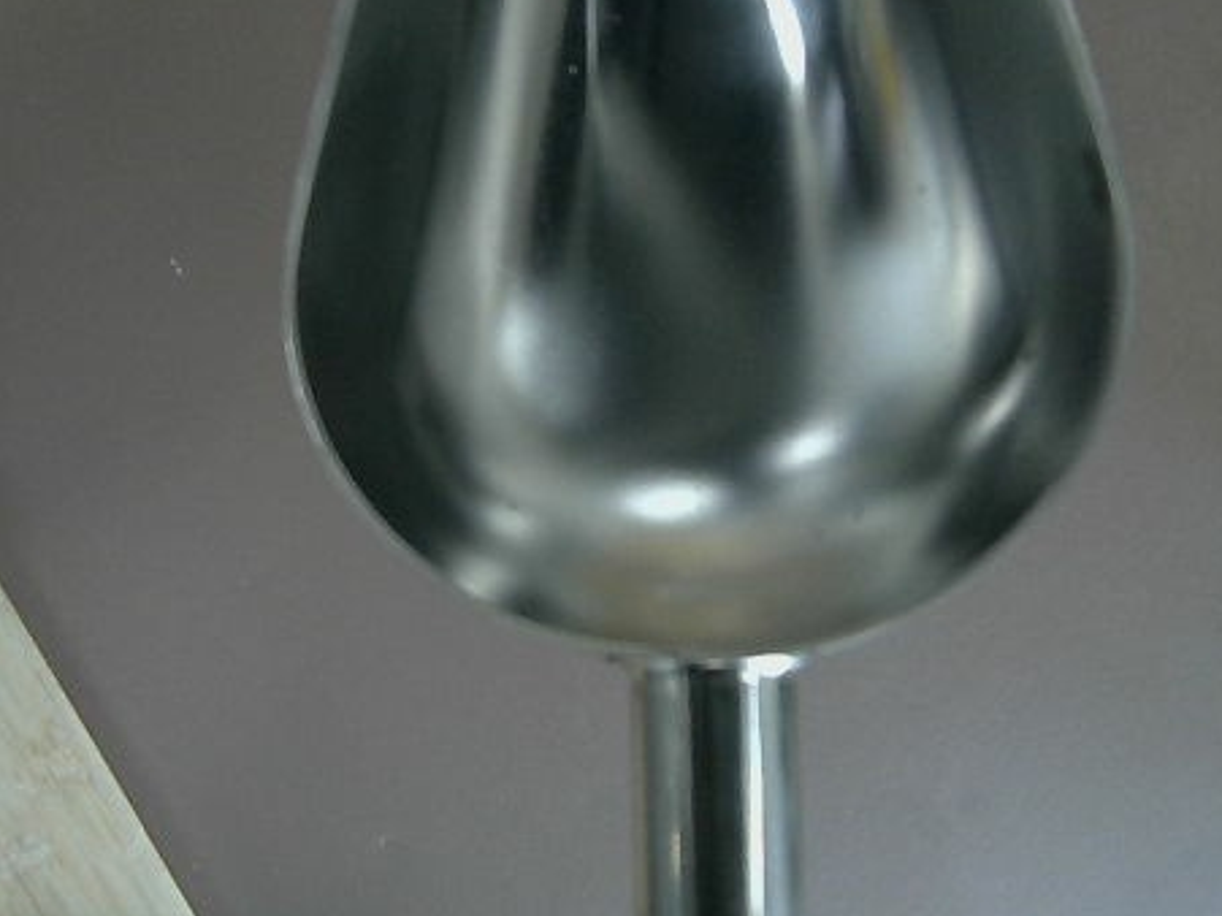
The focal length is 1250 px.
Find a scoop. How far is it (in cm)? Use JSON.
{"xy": [708, 253], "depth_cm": 14.0}
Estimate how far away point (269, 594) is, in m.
0.387
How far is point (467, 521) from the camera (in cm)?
14.3
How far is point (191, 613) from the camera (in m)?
0.386
